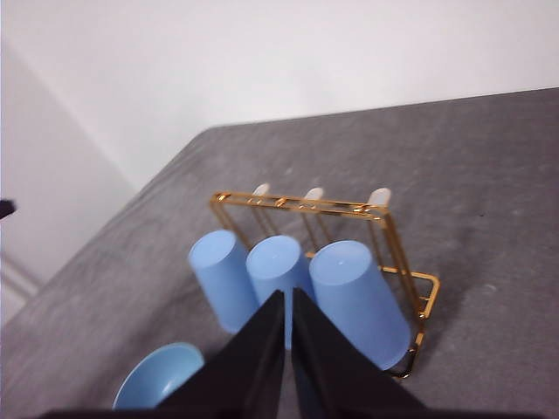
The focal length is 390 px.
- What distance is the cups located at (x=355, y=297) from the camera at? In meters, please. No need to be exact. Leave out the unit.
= 0.33
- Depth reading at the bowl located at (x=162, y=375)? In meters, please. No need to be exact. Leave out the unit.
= 0.49
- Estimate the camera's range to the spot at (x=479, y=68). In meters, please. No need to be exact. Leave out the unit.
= 0.66
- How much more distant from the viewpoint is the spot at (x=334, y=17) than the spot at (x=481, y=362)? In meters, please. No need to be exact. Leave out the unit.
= 0.34
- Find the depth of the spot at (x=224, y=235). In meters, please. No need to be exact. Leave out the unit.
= 0.45
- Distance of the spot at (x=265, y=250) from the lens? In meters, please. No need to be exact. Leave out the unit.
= 0.40
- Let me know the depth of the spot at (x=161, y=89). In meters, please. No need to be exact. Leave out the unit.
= 1.11
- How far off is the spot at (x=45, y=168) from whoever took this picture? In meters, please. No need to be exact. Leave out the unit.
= 1.38
